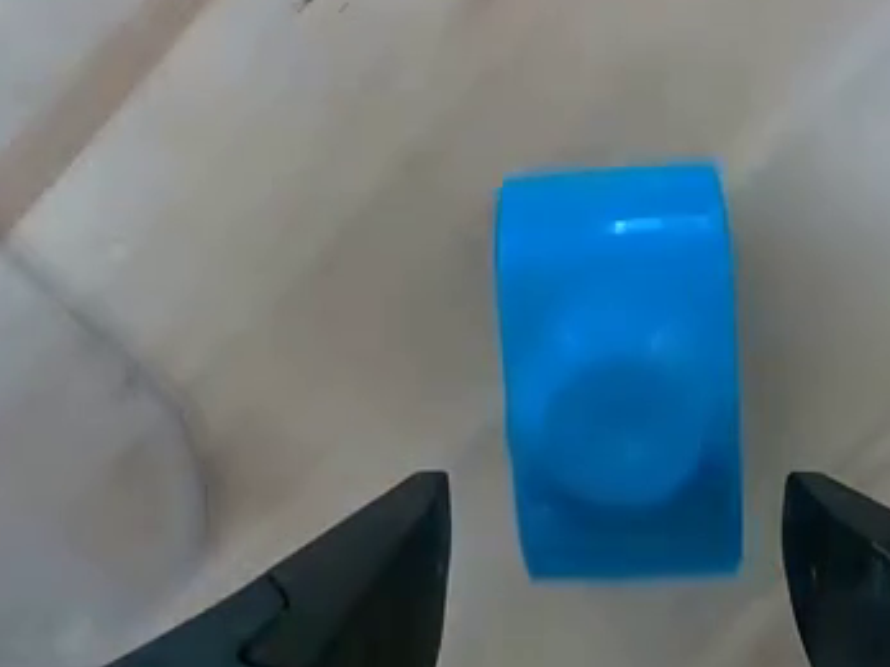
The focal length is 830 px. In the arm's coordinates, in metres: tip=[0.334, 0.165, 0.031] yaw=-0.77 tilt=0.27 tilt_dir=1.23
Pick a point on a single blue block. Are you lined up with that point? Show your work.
Single blue block: at (614, 373)
Going straight down, the gripper lands at: (626, 514)
Gap right in the image ≈ -0.001 m
Gap up in the image ≈ 0.020 m
Image right, in the arm's axes = (cos(yaw), sin(yaw)) = (cos(-0.77), sin(-0.77)) = (0.718, -0.696)
Image up, in the arm's axes = (-sin(yaw), cos(yaw)) = (0.696, 0.718)
Move = gap right · image right + gap up · image up = -0.001 · (0.718, -0.696) + 0.020 · (0.696, 0.718) = (0.013, 0.015) m
Target = tip + move = (0.334, 0.165) + (0.013, 0.015) = (0.347, 0.180) m
Length of the move = √(0.013² + 0.015²) = 0.01985 m
Lined up (within 0.02 m)? 0.01985 < 0.02, so yes
